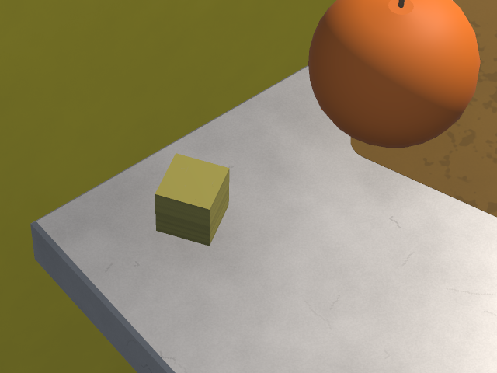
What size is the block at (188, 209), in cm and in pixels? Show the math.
Real size ≈ 3.5 cm
Endpoints: (180, 237), (203, 161)
Apparent size = √((203 − 180)² + (237 − 161)²) = 79 px
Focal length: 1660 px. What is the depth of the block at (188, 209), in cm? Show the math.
Depth = focal length × real size / apparent size = 1660 × 3.5 / 79 = 73.5 cm
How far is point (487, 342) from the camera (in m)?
0.706
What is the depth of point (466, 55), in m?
0.737
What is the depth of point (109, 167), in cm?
105.7
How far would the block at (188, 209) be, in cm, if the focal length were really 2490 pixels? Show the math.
Depth = focal length × real size / apparent size = 2490 × 3.5 / 79 = 110.3 cm
